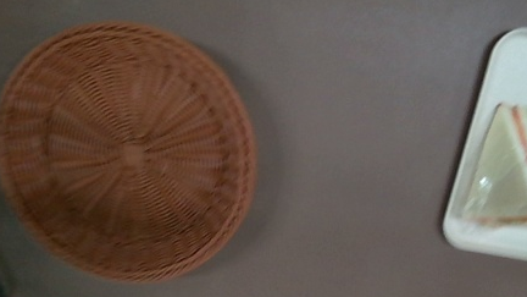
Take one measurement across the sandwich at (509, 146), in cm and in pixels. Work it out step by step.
Actual size: about 14.2 cm
Opposite edges: (508, 105), (513, 222)
Size in pixels = sqrt((513 - 508)^2 + (222 - 105)^2) = 117 px
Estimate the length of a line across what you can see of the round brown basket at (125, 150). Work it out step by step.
Actual size: about 28.6 cm
Opposite edges: (124, 23), (124, 279)
Size in pixels = 279 - 23 = 256 px
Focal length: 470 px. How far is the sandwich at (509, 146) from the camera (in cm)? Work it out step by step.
Depth = focal length * actual size / size in pixels = 470 * 14.2 / 117 = 57.0 cm
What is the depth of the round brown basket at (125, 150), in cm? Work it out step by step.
Depth = focal length * actual size / size in pixels = 470 * 28.6 / 256 = 52.5 cm
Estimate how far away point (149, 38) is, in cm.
50.8
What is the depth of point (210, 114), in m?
0.541
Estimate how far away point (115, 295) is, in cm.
62.3
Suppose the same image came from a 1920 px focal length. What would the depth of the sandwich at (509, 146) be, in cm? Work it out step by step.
Depth = focal length * actual size / size in pixels = 1920 * 14.2 / 117 = 233.0 cm
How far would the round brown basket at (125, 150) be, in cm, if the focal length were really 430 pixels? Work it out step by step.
Depth = focal length * actual size / size in pixels = 430 * 28.6 / 256 = 48.0 cm
